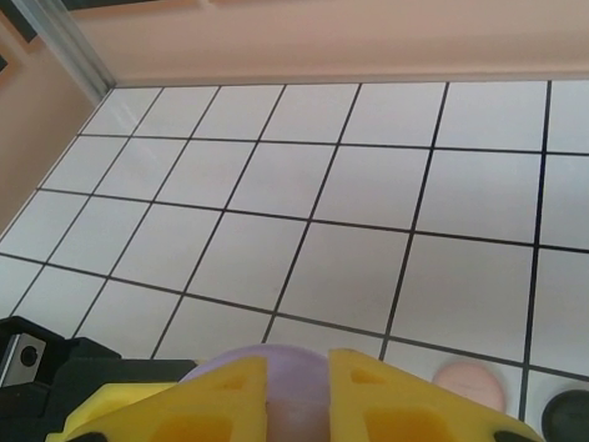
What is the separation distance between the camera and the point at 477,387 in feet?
1.092

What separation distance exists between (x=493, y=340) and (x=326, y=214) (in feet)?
0.617

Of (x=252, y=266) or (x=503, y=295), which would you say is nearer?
(x=503, y=295)

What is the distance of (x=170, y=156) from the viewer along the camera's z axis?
23.88 inches

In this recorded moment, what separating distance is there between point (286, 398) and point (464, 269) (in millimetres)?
337

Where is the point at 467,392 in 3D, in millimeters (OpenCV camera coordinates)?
(115, 114, 333)

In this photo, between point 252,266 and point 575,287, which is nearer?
point 575,287

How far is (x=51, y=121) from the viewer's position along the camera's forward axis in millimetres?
736

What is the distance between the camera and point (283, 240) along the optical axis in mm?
478

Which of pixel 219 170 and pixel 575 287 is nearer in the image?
pixel 575 287

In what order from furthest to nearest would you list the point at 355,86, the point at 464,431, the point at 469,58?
the point at 355,86
the point at 469,58
the point at 464,431

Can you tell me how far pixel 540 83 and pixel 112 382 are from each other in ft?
1.663

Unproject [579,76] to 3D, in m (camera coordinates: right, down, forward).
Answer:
(0.284, -0.143, 0.485)

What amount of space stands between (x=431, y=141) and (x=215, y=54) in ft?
1.108

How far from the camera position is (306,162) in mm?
530

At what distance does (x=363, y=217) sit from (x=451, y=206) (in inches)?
3.11

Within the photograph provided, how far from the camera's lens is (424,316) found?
1.285 feet

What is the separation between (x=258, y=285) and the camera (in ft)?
1.497

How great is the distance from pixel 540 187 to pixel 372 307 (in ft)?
0.591

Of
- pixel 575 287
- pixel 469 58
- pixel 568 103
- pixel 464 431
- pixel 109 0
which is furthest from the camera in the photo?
pixel 109 0

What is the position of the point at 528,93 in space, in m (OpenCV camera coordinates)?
(0.236, -0.129, 0.493)

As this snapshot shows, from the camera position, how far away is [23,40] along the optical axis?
0.682 m

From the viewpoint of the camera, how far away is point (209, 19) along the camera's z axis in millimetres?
623
